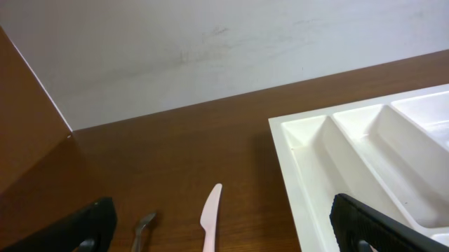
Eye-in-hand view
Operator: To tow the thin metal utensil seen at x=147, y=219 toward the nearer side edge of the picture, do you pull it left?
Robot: yes
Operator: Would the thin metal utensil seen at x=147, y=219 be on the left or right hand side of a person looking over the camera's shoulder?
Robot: left
